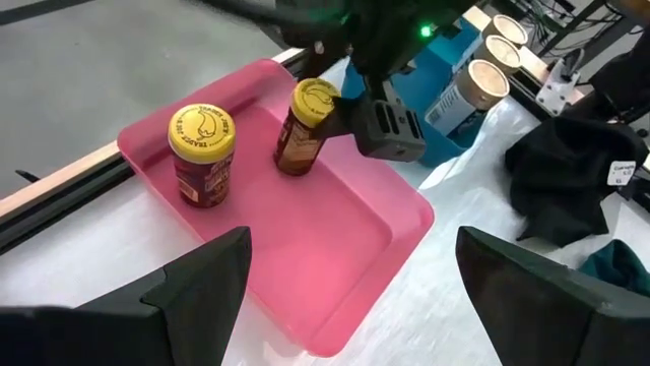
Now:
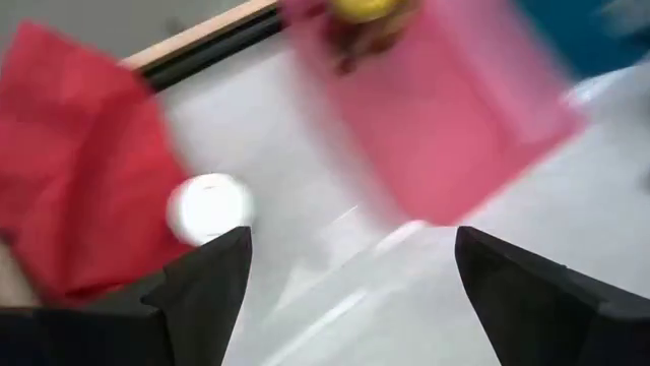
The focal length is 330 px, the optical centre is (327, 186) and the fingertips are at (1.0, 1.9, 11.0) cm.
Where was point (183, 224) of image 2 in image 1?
out of view
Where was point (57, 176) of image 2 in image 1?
out of view
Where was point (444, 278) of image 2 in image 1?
out of view
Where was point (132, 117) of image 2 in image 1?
out of view
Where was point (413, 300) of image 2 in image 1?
out of view
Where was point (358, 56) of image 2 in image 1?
[214, 193]
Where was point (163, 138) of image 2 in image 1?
out of view
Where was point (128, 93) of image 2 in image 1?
out of view
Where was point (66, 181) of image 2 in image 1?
out of view
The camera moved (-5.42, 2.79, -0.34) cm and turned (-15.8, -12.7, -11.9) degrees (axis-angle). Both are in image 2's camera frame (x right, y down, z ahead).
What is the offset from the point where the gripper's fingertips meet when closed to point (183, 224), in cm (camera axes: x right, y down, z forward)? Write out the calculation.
Same point in image 1: out of view, so can't triangulate
Depth ≈ 19.9 cm
Right of the camera = (x - centre x) * depth / focal length = (183 - 327) * 19.9 / 330 = -8.7 cm
Down from the camera = (y - centre y) * depth / focal length = (224 - 186) * 19.9 / 330 = 2.3 cm
Offset = (right, down, depth) - fingertips = (-8.7, 2.3, 19.9) - (1.0, 1.9, 11.0) = (-9.7, 0.4, 8.9) cm
Between the fingers? no
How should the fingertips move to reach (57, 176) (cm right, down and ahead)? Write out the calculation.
Same point in image 1: out of view, so can't triangulate
Depth ≈ 23.7 cm
Right of the camera ≈ -19.6 cm
Down from the camera ≈ -0.7 cm
Offset = (right, down, depth) - fingertips = (-19.6, -0.7, 23.7) - (1.0, 1.9, 11.0) = (-20.6, -2.6, 12.7) cm
Between the fingers? no
